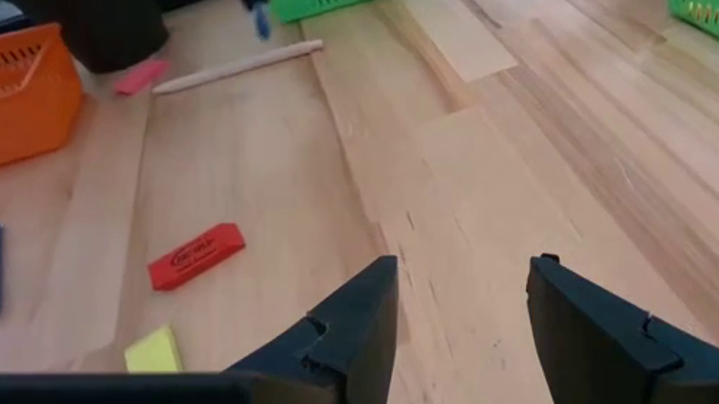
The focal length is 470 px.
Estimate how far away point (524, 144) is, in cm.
27.5
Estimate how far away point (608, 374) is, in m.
0.07
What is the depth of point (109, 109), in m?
0.39
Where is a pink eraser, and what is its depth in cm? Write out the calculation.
Pixel: (145, 73)
Endpoints: (116, 93), (161, 61)
Apparent span = √((161 - 116)² + (93 - 61)²) = 55 px
True span ≈ 4.8 cm
Depth = focal length · true span / apparent span = 470 · 4.8 / 55 = 41.0 cm
